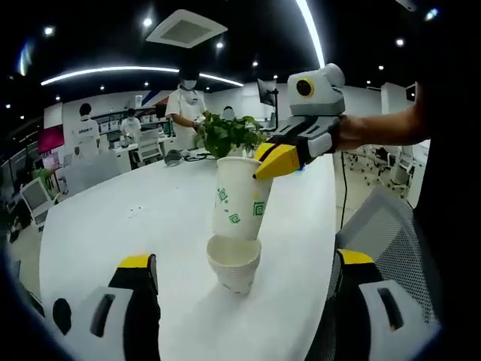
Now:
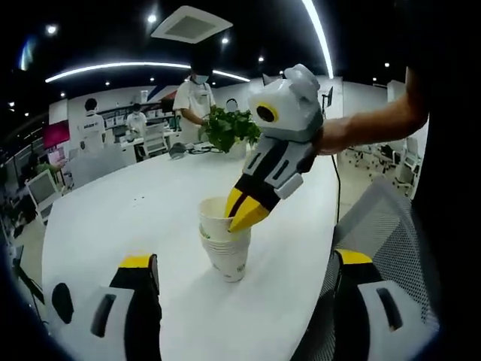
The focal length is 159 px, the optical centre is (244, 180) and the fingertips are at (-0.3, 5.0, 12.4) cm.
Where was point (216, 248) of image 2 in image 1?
[224, 267]
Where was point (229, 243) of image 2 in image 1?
[240, 262]
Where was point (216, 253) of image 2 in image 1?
[225, 272]
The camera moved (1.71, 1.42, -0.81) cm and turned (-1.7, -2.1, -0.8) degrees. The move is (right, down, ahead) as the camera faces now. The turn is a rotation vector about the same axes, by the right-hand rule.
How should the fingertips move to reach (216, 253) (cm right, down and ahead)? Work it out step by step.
Same point in image 1: (225, 272)
Lens distortion: noticeable, but triangulation still works here
Corrected for the turn = (225, 272) rotated by (1.7, 2.1, 0.8) degrees = (230, 265)
Parallax in x = 230 - 216 = 14 px
Pixels from centre = 230 - 244 = -14 px
Depth = (focal length * move right - pixels from centre * move ahead) / parallax = (159 * 1.71 - (-14) * (-0.81)) / 14 = (271.89 - 11.34) / 14 = 260.55 / 14 = 18.6 cm
Right of the camera ≈ -3.6 cm
Down from the camera ≈ 9.4 cm
From the fingertips = (right, down, depth) - fingertips = (-3.6, 9.4, 18.6) - (-0.3, 5.0, 12.4) = (-3.3, 4.4, 6.2) cm
Between the fingers? no
